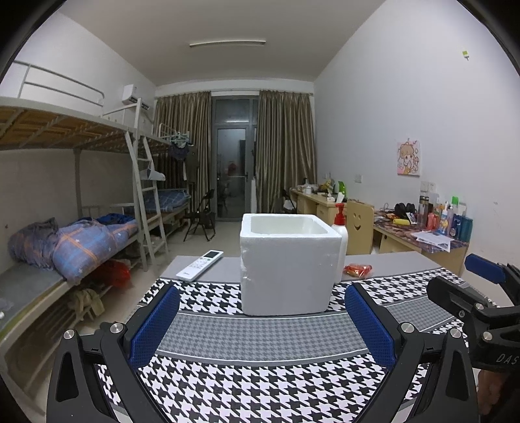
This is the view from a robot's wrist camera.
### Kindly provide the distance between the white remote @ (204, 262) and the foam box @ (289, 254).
29.7cm

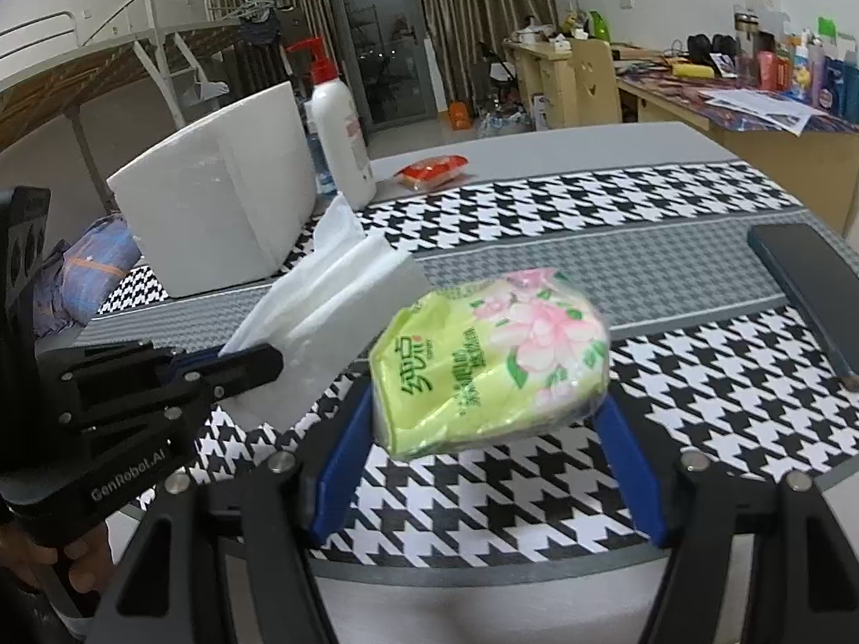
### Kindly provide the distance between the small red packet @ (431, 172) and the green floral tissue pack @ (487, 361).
33.0cm

